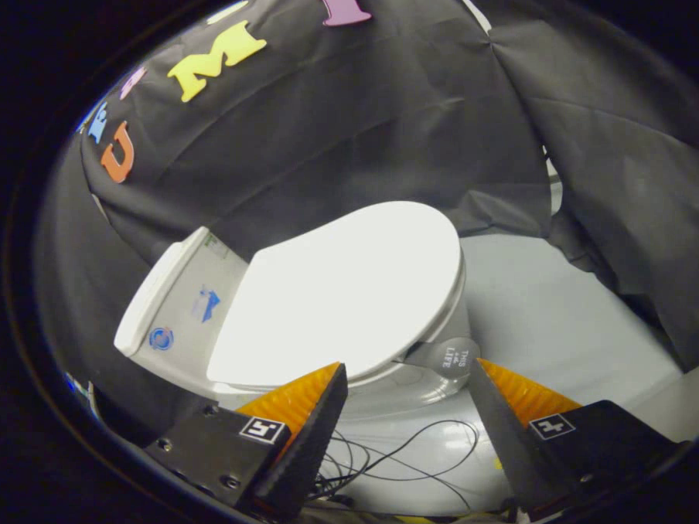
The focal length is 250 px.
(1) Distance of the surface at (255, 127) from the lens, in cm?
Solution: 75.5 cm.
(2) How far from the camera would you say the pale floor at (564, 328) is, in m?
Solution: 0.441 m.
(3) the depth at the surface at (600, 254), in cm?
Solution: 45.1 cm.
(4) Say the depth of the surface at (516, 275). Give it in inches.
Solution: 26.1 in.
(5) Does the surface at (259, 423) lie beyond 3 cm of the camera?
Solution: Yes.
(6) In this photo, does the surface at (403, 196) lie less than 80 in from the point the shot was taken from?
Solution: Yes.
